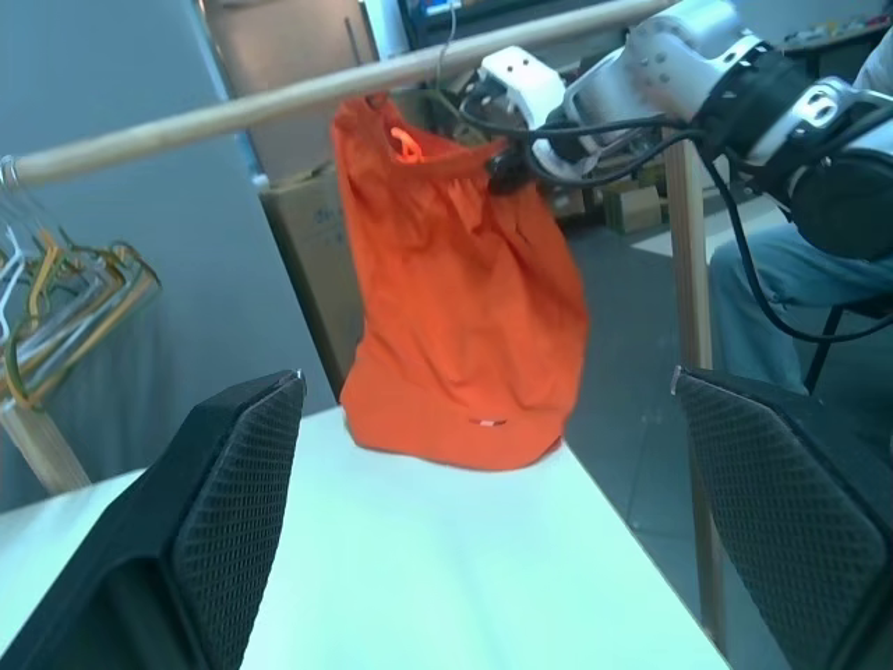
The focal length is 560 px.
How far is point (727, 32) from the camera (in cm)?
32.6
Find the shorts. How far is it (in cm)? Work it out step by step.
Position in the image: (455, 320)
Edge pixels: (358, 284), (580, 277)
Apparent size = sqrt((580 - 358)^2 + (284 - 277)^2) = 222 px
True size ≈ 21.1 cm
Depth = focal length * true size / apparent size = 560 * 21.1 / 222 = 53.2 cm
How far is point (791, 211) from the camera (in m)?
0.323
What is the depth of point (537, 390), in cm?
47.7
